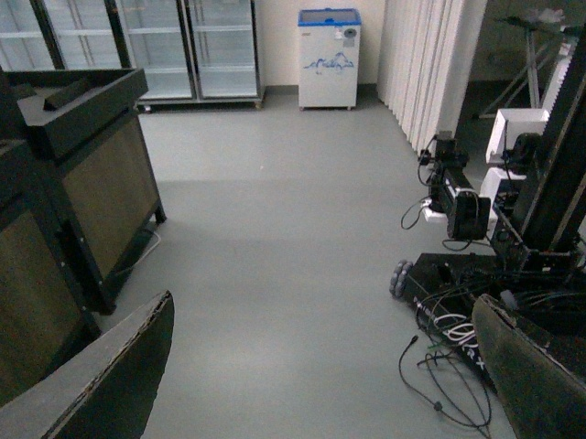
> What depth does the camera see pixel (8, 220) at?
About 89.4 centimetres
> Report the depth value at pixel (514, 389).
About 8.4 centimetres
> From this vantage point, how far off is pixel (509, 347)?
About 8.5 centimetres
